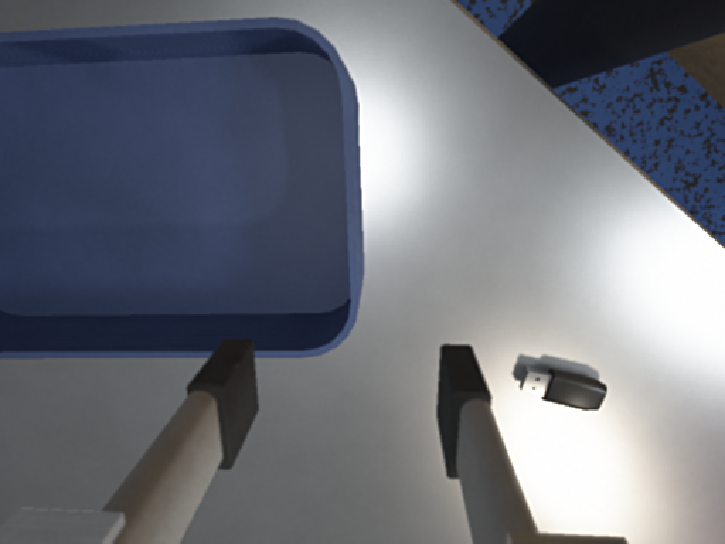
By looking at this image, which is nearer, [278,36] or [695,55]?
[278,36]

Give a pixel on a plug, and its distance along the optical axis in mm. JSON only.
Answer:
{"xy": [564, 388], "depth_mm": 212}

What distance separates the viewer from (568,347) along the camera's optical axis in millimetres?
215

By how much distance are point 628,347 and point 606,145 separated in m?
0.100

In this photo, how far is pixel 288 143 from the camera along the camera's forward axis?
191mm

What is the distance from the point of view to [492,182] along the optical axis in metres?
0.194

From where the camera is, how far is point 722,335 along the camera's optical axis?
0.683ft

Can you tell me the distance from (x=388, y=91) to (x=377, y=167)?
1.28 inches

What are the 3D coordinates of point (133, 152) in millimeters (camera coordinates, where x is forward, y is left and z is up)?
(197, 105, 55)

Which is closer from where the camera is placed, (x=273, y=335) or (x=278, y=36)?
(x=278, y=36)

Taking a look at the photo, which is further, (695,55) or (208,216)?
(695,55)

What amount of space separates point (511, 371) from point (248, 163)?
0.541 ft

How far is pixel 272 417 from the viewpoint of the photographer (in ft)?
0.777

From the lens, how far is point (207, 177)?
198 mm

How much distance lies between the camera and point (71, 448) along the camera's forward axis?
251mm

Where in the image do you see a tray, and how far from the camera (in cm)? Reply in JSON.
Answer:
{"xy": [177, 190], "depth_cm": 20.0}

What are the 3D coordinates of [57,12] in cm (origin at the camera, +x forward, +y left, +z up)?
(18.4, 13.1, 11.1)

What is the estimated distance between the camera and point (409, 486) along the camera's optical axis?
0.804 ft

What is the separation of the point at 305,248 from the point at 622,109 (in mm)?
823
